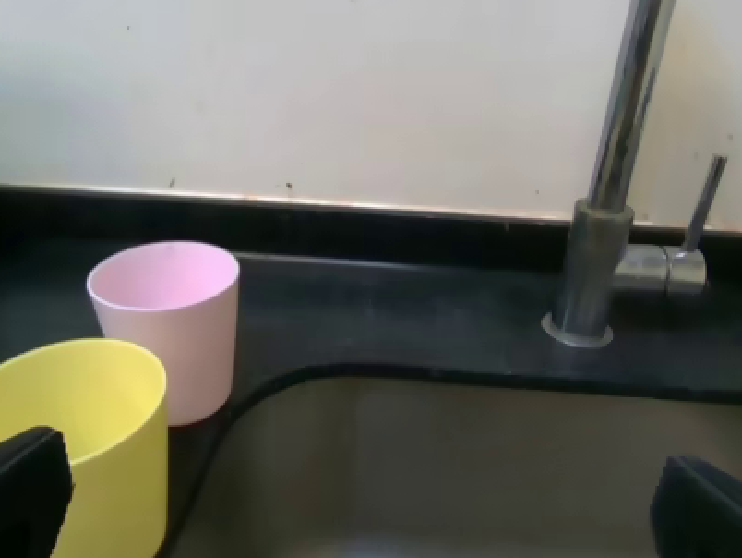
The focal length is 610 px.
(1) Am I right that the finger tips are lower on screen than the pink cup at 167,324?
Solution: Yes.
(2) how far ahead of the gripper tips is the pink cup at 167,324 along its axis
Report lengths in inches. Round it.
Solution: 7 inches.
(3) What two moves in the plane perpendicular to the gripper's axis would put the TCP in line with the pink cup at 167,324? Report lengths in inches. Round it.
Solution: 4 inches to the left / 4 inches down.
